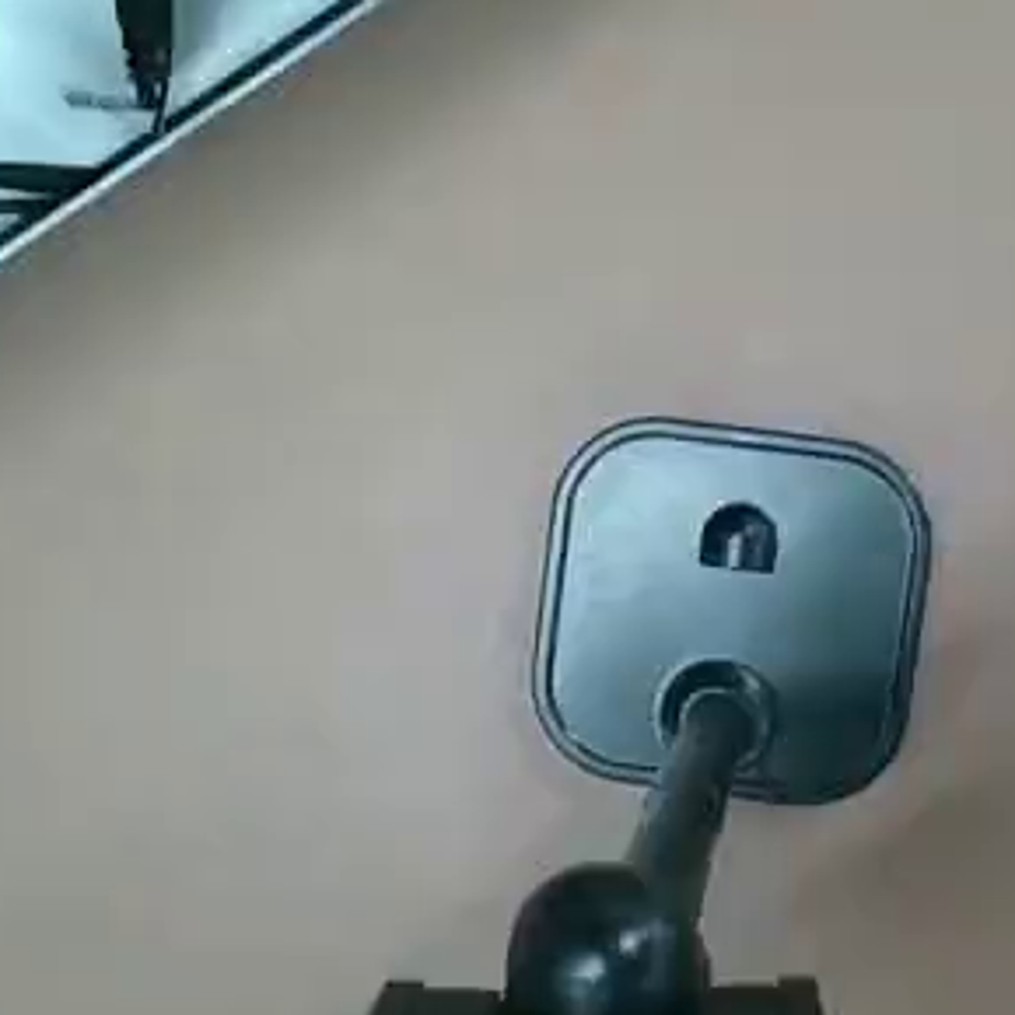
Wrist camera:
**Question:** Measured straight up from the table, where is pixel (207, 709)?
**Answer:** It's 0.0 cm up.

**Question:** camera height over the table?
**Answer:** It's 46.3 cm up.

